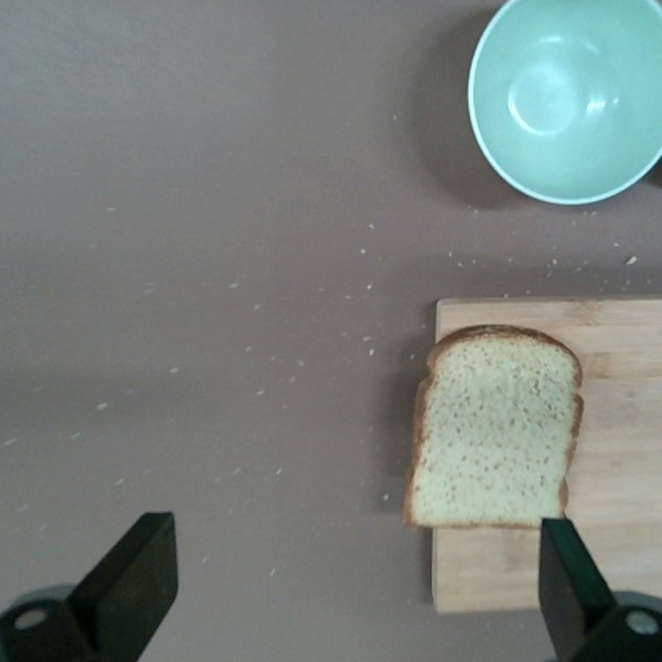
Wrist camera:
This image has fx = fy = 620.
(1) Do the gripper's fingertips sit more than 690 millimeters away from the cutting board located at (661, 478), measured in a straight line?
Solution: No
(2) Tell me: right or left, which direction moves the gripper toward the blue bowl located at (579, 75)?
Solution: Right
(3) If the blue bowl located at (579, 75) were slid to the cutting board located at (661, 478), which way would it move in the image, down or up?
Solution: Down
